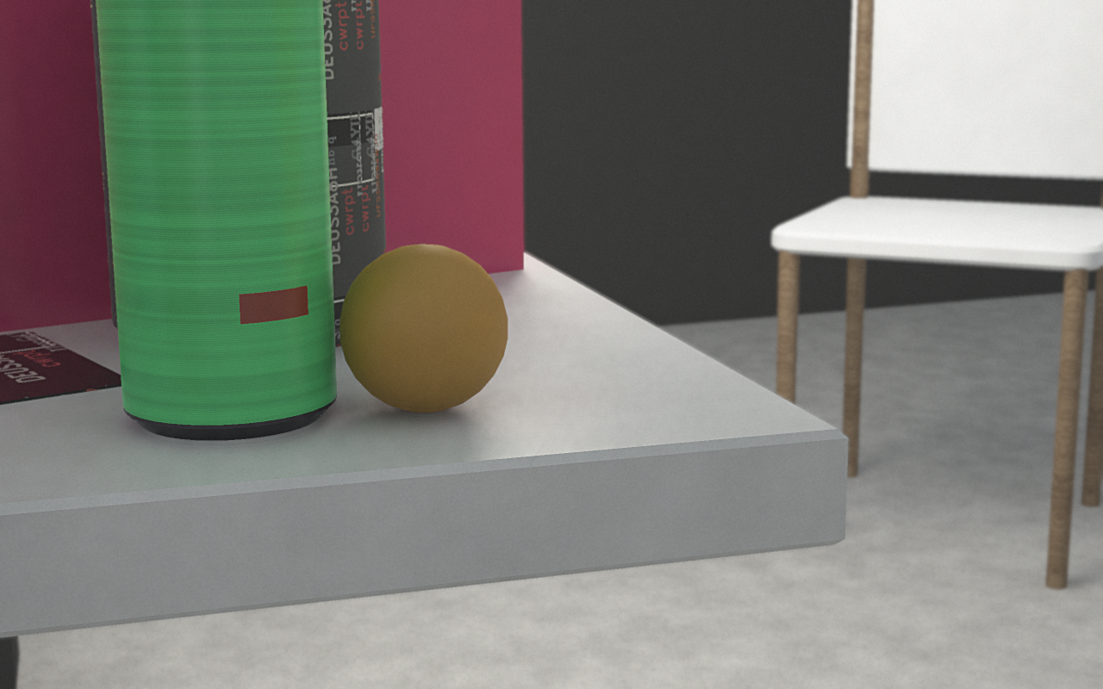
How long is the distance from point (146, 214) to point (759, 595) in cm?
179.7

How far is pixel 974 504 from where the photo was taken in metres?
2.457

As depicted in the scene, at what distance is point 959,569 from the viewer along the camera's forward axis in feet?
7.144

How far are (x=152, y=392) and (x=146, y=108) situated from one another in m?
0.067

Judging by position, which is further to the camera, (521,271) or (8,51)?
(521,271)

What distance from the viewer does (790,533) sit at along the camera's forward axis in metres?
0.387

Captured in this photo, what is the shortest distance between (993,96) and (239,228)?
7.165 ft

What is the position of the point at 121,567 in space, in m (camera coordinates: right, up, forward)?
(-0.093, -0.048, 0.341)

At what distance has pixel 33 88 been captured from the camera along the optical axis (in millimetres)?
498

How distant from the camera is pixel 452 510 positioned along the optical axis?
1.182 ft

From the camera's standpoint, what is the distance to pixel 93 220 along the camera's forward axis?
0.516 meters

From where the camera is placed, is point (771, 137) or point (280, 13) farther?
point (771, 137)

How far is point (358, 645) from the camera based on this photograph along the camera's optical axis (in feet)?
6.351

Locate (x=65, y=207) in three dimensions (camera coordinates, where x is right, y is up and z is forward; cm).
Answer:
(-15.7, 4.4, 51.1)

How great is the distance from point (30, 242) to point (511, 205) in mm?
183

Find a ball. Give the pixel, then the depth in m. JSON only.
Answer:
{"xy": [423, 328], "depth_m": 0.381}

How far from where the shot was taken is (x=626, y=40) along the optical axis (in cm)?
361.9

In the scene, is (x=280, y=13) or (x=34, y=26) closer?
(x=280, y=13)
